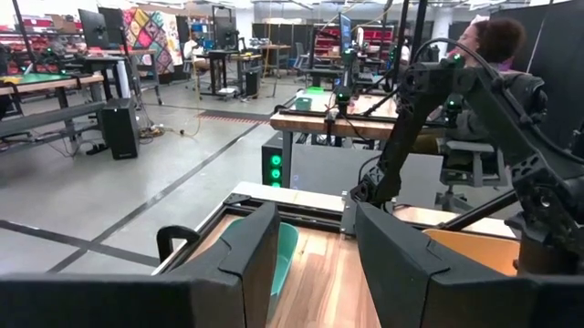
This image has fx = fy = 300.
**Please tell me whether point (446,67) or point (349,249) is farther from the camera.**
Point (349,249)

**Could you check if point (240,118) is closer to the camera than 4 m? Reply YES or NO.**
NO

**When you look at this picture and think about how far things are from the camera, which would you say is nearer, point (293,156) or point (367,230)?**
Point (367,230)

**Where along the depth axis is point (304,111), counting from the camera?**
1.91 m

